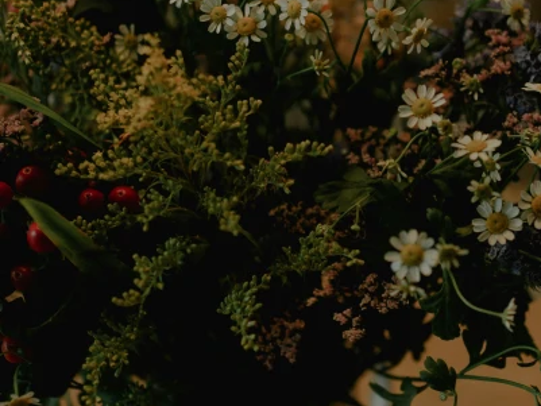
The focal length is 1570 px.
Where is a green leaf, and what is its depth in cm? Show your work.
Location: (70, 239)
Edges: (19, 200), (123, 271)
Size in the image = √((123 − 19)² + (271 − 200)²) = 126 px
Physical size ≈ 5.2 cm
Depth = focal length × physical size ÷ size in the image = 1570 × 5.2 ÷ 126 = 64.8 cm
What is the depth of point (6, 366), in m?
0.69
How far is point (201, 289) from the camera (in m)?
0.70
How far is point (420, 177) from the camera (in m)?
0.67
